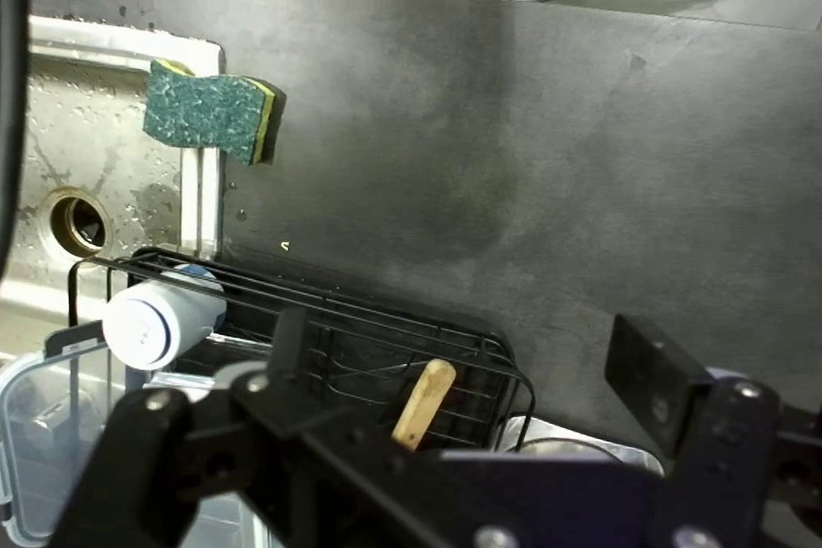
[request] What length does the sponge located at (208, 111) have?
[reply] Somewhere around 11 centimetres.
